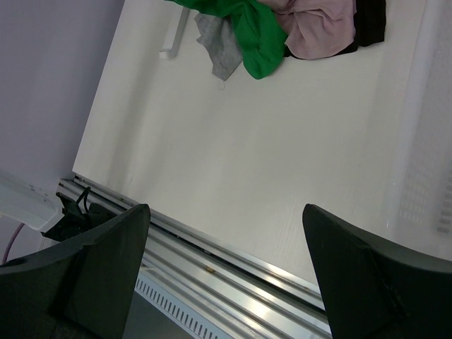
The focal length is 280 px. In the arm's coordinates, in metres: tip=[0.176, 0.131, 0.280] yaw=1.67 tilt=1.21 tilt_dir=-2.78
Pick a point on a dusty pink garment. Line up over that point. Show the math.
Dusty pink garment: pixel (319, 26)
Where the gripper would land: (342, 229)
Offset right in the picture: about 0.005 m, ignoring height (the point only appears left of the landing spot because of the viewpoint)
Offset up in the picture: about 0.306 m
Picture right, in the arm's axes = (cos(yaw), sin(yaw)) = (cos(1.67), sin(1.67)) = (-0.099, 0.995)
Picture up, in the arm's axes = (-sin(yaw), cos(yaw)) = (-0.995, -0.099)
Move = offset right * picture right + offset up * picture up = 0.005 * (-0.099, 0.995) + 0.306 * (-0.995, -0.099) = (-0.305, -0.025) m
Goal = tip + move = (0.176, 0.131) + (-0.305, -0.025) = (-0.129, 0.106) m
Distance to move = sqrt((-0.305)^2 + (-0.025)^2) = 0.306 m
Lined up already (within 0.02 m)? 0.306 >= 0.02, so no
